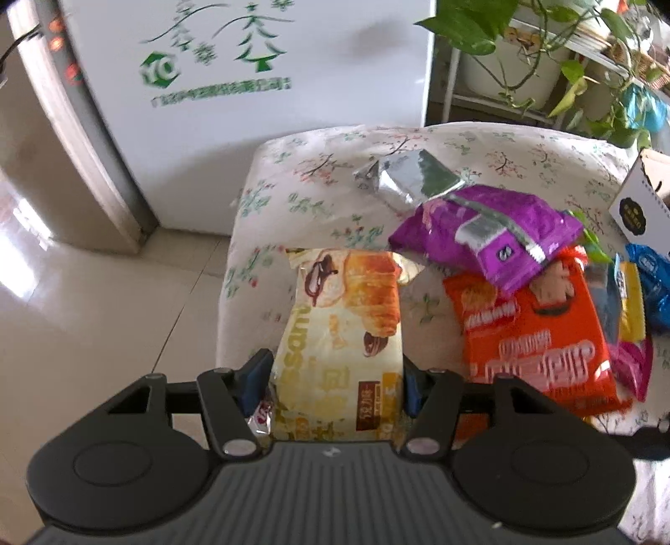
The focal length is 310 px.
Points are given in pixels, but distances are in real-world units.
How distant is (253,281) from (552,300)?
0.188 meters

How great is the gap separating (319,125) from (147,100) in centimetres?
27.1

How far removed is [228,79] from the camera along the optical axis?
31.0 cm

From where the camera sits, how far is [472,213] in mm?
169

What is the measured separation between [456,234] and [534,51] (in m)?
0.274

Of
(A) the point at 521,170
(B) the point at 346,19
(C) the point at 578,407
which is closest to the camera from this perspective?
(C) the point at 578,407

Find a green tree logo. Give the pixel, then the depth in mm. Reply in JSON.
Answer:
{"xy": [262, 64], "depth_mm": 289}

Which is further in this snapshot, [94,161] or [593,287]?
[94,161]

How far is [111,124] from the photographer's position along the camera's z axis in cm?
39.3

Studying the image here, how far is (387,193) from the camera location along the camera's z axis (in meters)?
0.241

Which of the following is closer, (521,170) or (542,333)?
(542,333)

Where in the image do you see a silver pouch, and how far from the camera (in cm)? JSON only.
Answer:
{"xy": [408, 178], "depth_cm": 23.5}

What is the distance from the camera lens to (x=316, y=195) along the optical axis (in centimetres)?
26.3

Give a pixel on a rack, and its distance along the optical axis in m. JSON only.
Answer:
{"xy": [452, 85], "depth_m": 0.470}

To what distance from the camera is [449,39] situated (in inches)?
7.76

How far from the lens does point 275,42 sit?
0.864 ft

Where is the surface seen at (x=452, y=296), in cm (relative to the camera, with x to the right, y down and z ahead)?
(7.3, 0.9, 17.8)

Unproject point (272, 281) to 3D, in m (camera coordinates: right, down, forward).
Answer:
(-0.040, 0.000, 0.212)

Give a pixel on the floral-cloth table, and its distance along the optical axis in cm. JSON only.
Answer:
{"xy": [292, 180], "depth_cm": 27.9}

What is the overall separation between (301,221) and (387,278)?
121 millimetres

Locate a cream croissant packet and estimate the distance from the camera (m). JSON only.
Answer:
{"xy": [344, 335], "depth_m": 0.128}

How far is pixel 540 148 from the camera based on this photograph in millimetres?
313
